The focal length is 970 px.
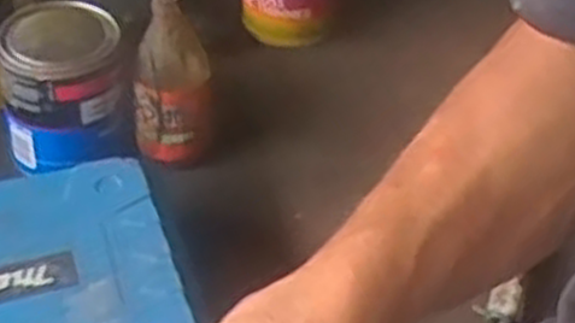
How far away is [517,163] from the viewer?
36.9 centimetres

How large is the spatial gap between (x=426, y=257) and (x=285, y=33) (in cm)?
67.3

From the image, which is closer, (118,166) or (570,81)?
(570,81)

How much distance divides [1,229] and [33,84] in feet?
0.429

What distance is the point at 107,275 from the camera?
26.83 inches

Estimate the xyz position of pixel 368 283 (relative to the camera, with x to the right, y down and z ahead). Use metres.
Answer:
(0.028, 0.041, 0.332)

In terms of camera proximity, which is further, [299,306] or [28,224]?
[28,224]

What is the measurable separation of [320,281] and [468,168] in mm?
73

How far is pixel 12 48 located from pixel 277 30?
0.297 metres

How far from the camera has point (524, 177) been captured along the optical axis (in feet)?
1.216

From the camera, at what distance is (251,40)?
0.998m

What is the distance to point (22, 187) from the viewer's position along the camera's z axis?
2.403 feet

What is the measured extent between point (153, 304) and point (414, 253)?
1.153 ft

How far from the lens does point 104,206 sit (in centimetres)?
73.1

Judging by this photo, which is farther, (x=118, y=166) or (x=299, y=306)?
(x=118, y=166)

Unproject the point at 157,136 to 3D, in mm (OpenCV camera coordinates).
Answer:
(-111, -22, 835)

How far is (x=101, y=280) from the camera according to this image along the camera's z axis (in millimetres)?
677

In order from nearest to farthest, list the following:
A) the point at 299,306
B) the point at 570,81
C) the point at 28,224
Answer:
the point at 299,306 → the point at 570,81 → the point at 28,224

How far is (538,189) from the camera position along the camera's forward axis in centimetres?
37.5

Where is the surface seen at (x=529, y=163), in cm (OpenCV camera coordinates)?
(9.3, 0.1, 37.1)

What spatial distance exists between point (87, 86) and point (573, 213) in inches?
19.77

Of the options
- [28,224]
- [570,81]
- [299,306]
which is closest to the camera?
[299,306]

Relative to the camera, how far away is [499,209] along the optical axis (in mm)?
367
